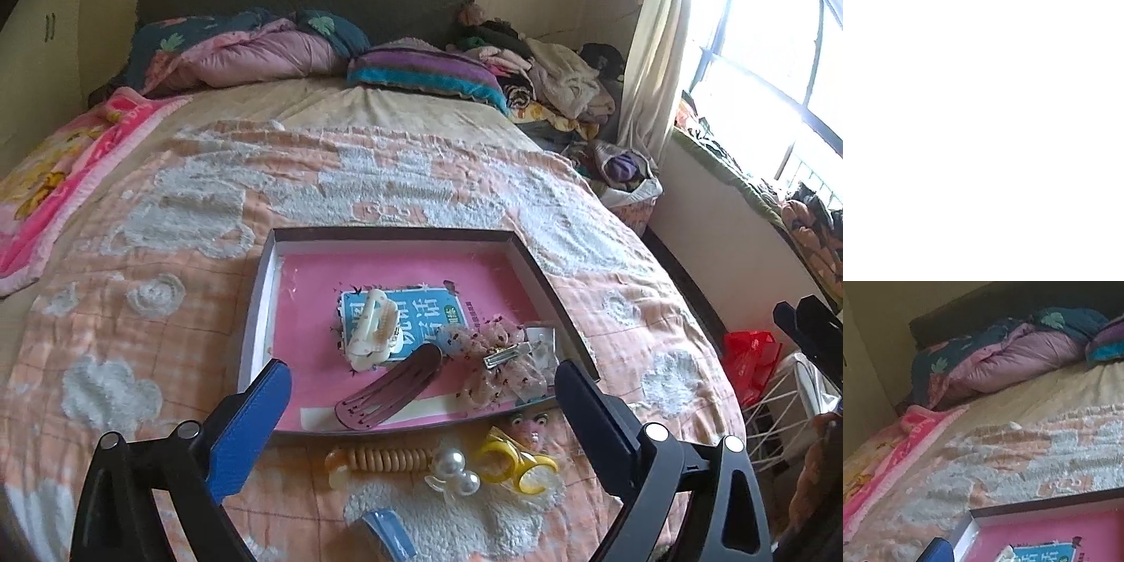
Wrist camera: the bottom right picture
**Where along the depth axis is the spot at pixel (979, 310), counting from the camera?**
~228.3 centimeters.

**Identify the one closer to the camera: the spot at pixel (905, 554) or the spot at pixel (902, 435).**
The spot at pixel (905, 554).

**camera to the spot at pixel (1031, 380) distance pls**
~145.0 centimeters.

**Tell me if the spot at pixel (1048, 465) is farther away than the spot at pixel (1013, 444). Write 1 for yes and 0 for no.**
0

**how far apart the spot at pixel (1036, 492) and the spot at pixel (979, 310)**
~197.5 centimeters.

